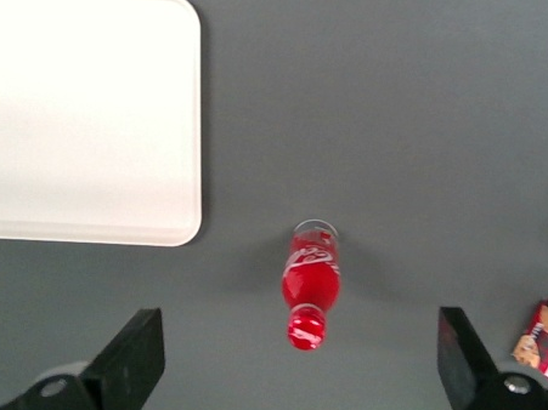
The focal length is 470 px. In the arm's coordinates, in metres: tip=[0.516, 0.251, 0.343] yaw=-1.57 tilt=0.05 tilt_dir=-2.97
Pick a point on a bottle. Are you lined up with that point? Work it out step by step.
Bottle: at (309, 285)
Going straight down, the gripper lands at: (314, 147)
Offset right in the picture ~ -0.004 m
Offset up in the picture ~ -0.095 m
Picture right, in the arm's axes = (cos(yaw), sin(yaw)) = (cos(-1.57), sin(-1.57)) = (0.001, -1.000)
Picture up, in the arm's axes = (-sin(yaw), cos(yaw)) = (1.000, 0.001)
Move = offset right * picture right + offset up * picture up = -0.004 * (0.001, -1.000) + (-0.095) * (1.000, 0.001) = (-0.095, 0.004) m
New position = tip + move = (0.516, 0.251) + (-0.095, 0.004) = (0.421, 0.255) m
Distance to move = sqrt((-0.095)**2 + 0.004**2) = 0.095 m
Lined up (within 0.02 m)? 0.095 >= 0.02, so no
